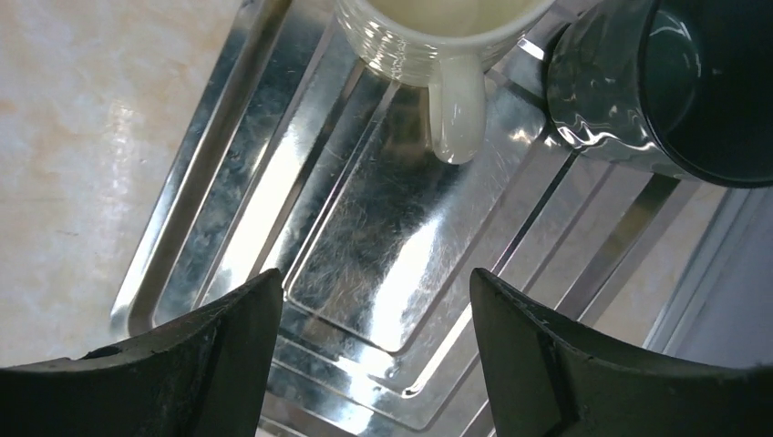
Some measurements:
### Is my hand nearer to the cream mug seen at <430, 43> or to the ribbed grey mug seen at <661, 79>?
Looks like the cream mug.

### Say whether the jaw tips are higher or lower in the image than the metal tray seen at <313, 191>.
The jaw tips are lower in the image.

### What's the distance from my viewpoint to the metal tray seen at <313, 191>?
23.1 cm from the camera.

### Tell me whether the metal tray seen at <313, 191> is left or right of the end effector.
From what I can see, left.

